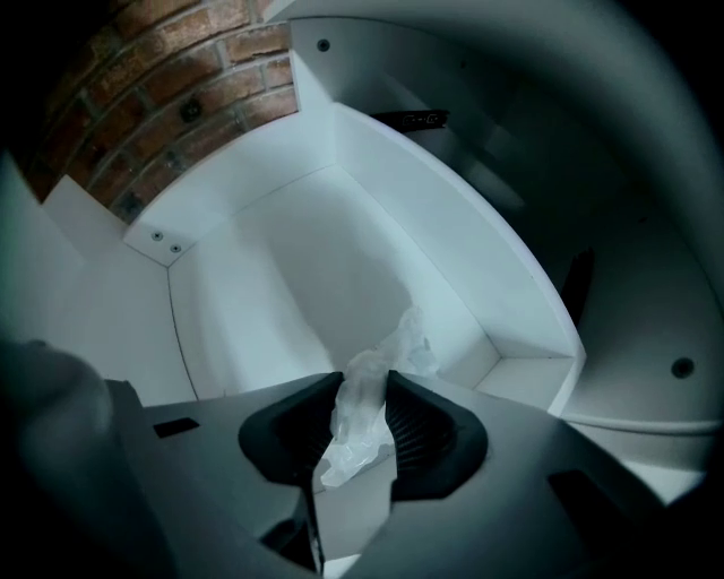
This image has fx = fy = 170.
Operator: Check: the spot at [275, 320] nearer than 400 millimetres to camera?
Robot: yes
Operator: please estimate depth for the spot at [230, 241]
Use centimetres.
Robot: 17.1
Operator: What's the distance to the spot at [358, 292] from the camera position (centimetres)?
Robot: 15.8
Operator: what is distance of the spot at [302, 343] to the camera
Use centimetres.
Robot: 14.3
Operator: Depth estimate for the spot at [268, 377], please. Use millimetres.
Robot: 133
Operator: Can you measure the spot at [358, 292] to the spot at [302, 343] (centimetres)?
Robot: 6.8
